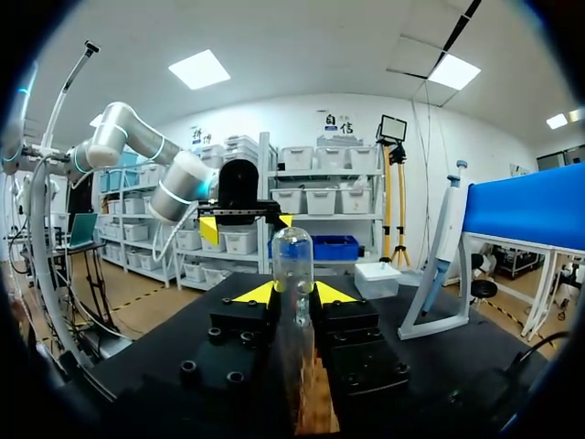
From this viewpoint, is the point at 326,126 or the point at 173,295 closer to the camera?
the point at 173,295

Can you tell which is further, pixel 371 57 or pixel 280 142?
pixel 280 142

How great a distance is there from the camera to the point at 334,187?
177.7cm

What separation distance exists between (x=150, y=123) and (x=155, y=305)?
3129mm

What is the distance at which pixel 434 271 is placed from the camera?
0.809 feet

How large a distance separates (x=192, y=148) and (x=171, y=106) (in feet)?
2.815

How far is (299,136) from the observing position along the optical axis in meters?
2.338

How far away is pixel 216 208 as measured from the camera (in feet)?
0.961

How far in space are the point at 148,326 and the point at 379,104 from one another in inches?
145.07

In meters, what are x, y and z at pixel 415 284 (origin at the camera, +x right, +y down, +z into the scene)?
(0.328, 0.197, 0.432)

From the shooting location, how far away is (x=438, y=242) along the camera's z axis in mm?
248

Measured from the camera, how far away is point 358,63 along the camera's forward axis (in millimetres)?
1609

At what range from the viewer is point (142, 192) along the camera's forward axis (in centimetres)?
263.9

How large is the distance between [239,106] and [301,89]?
935mm

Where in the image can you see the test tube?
(292, 261)

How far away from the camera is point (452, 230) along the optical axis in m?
0.192

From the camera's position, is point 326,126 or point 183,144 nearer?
point 326,126

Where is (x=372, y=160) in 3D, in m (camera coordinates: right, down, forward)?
(0.732, -0.510, 1.711)
